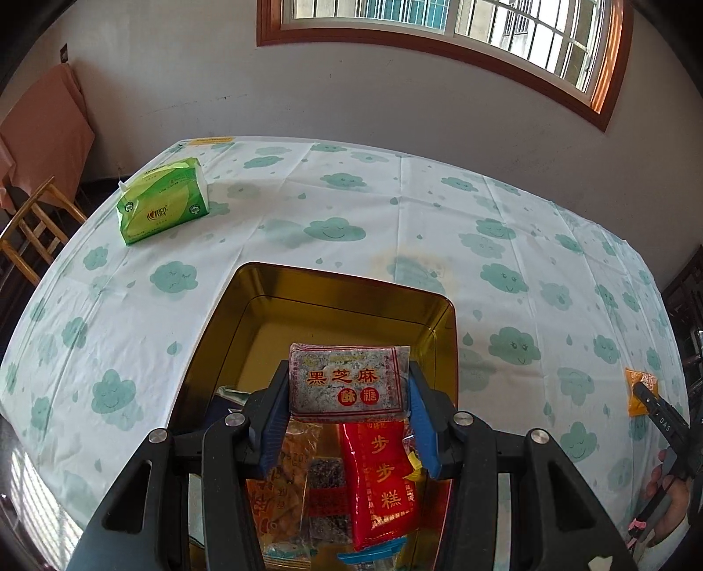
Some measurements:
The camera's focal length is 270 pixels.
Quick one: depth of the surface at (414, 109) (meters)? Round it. Around 0.87 m.
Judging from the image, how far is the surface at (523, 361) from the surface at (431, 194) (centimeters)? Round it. ~27 cm
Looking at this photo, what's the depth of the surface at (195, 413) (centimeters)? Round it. The depth is 16 cm.
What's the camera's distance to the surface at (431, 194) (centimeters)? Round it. It's 38 cm away.
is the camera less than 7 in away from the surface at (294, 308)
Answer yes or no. No.
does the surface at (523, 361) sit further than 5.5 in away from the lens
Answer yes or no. Yes.
